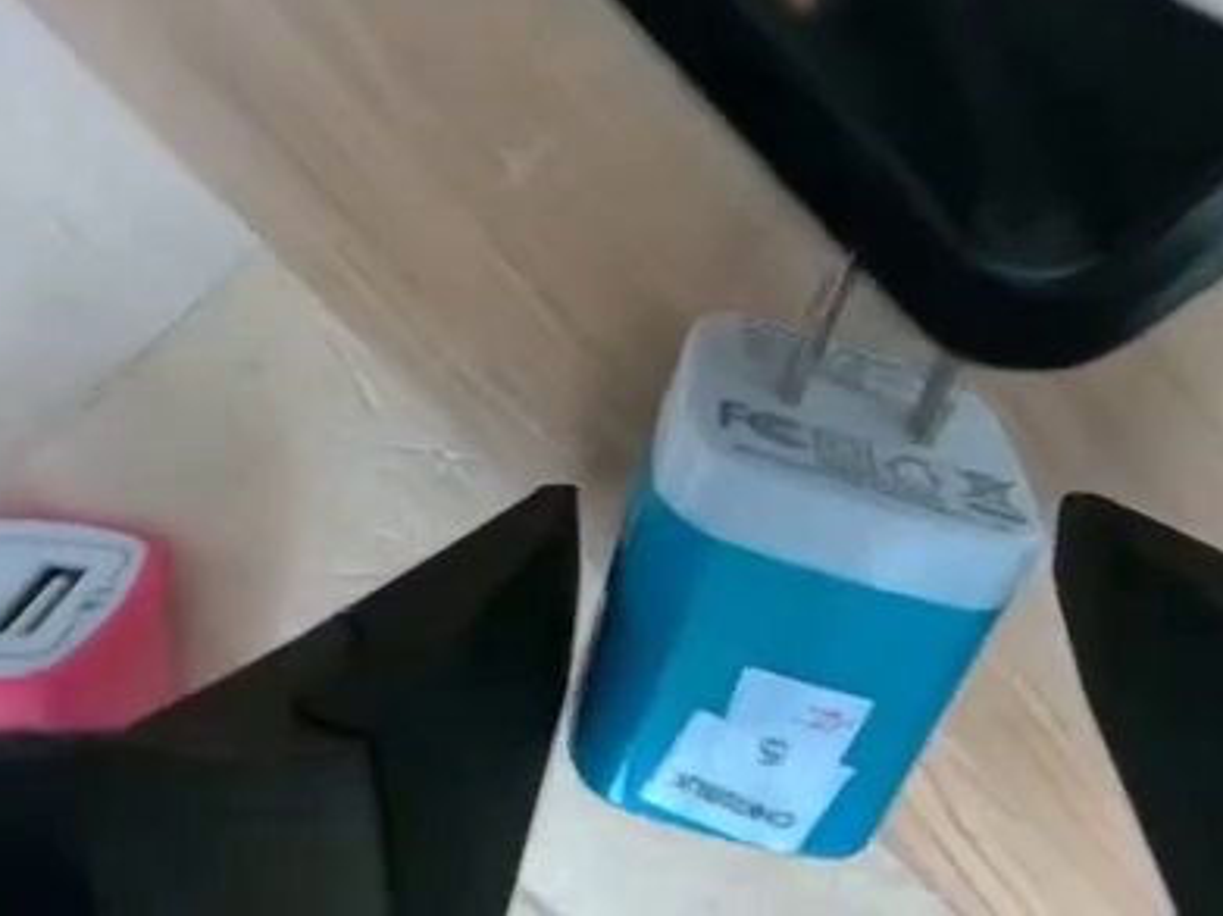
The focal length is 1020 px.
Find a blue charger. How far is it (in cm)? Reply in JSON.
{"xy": [789, 608], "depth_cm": 7.9}
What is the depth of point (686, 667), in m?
0.081
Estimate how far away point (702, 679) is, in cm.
8.1
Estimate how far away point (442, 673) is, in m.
0.068
